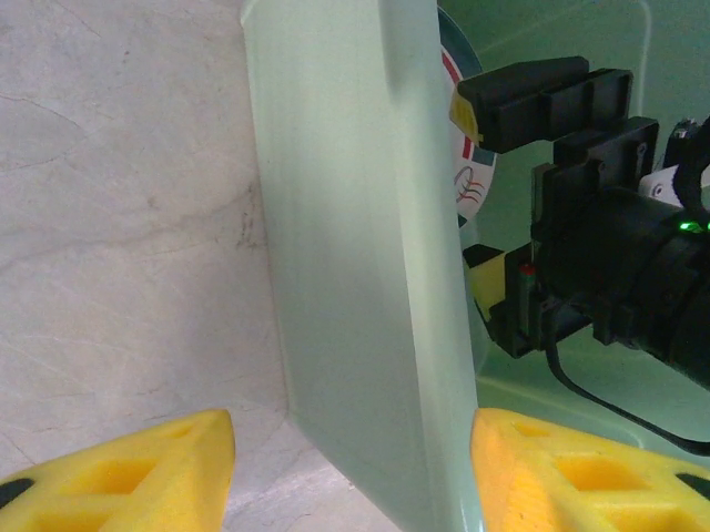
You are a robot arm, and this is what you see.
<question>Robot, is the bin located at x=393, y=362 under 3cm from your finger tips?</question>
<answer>No</answer>
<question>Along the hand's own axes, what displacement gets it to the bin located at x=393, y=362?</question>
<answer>1.5cm right, 2.6cm down and 5.6cm forward</answer>
